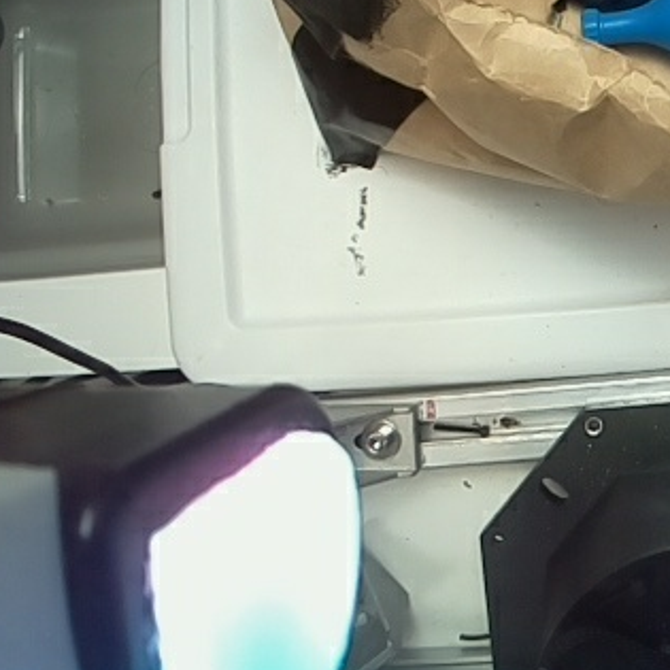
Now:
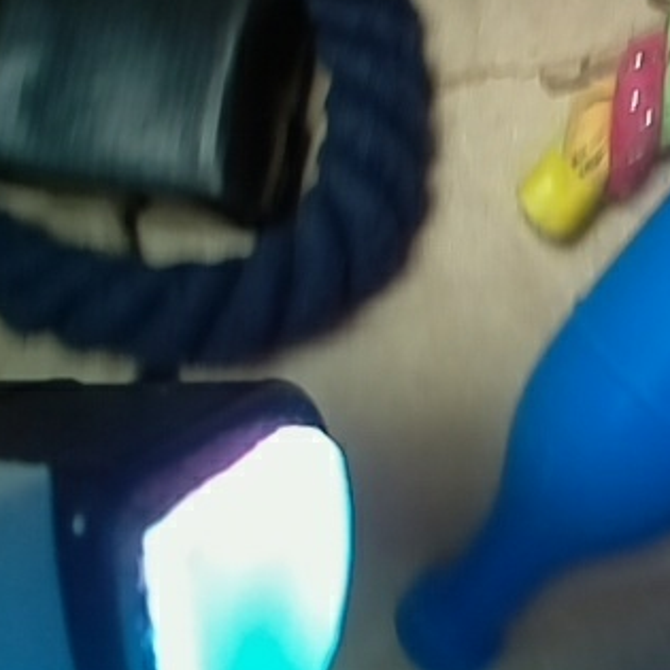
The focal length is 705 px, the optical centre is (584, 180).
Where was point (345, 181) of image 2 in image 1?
out of view
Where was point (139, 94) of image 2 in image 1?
out of view
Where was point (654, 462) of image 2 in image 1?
out of view
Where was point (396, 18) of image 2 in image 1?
out of view
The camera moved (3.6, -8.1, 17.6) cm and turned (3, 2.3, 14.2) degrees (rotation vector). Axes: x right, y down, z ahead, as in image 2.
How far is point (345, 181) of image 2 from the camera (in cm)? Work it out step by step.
Match in image 1: out of view, so can't triangulate
Depth ≈ 10.7 cm
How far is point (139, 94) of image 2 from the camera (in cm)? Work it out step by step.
Match in image 1: out of view, so can't triangulate
Depth ≈ 9.8 cm
